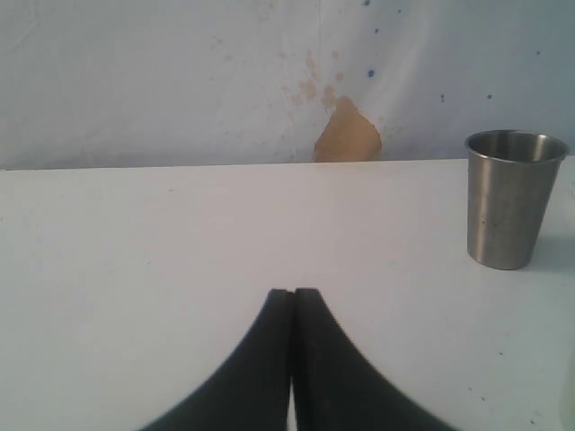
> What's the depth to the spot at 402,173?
The depth is 0.693 metres.
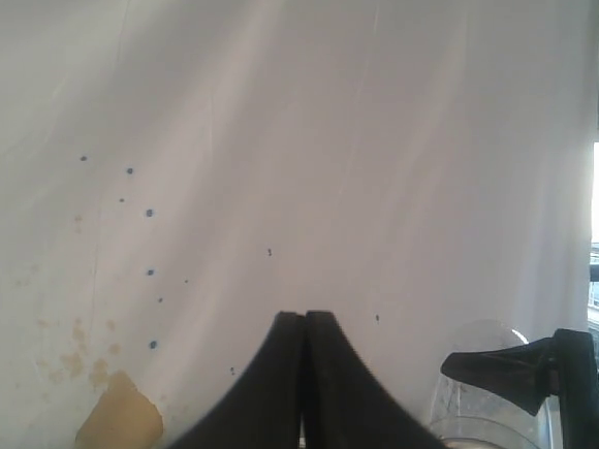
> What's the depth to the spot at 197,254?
The depth is 0.747 metres.
